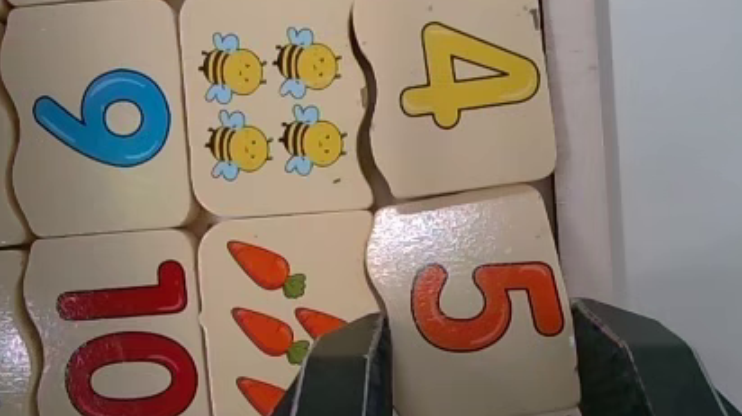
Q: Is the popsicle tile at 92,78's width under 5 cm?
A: yes
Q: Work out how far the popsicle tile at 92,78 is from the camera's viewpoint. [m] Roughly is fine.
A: 0.11 m
